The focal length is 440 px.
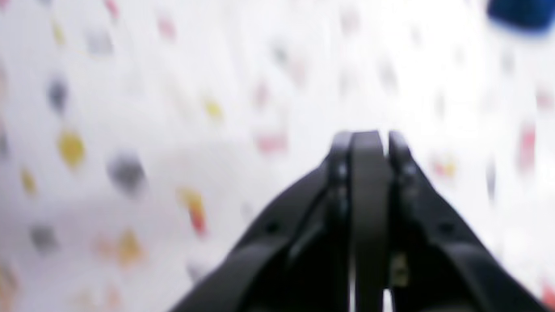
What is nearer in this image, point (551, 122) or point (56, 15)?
point (551, 122)

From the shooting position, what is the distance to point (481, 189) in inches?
6.38

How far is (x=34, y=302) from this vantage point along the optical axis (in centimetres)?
18.4

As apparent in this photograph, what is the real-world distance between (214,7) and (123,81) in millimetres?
47

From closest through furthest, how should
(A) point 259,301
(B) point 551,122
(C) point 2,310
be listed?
(A) point 259,301
(B) point 551,122
(C) point 2,310

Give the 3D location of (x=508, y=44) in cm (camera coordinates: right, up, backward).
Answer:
(9.3, 4.6, -16.7)

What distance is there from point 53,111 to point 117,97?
26 millimetres

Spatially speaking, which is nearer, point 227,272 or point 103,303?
point 227,272

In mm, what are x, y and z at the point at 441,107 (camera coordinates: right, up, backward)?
(66, 20, -169)

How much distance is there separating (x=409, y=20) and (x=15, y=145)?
165 mm

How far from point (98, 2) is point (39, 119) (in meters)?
0.05

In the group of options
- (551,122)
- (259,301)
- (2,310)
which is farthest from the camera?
(2,310)

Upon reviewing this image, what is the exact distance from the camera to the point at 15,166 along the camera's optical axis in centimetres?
19.7

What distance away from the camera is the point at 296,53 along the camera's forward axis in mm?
181

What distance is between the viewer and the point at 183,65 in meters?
0.19

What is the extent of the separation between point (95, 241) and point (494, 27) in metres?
0.18

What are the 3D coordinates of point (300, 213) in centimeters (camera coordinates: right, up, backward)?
(0.5, -1.2, -9.0)

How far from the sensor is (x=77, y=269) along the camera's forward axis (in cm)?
18.6

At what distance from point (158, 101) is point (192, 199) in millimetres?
41

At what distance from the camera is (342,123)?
6.91 inches

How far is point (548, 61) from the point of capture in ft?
0.54

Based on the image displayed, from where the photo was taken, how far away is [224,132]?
183 millimetres
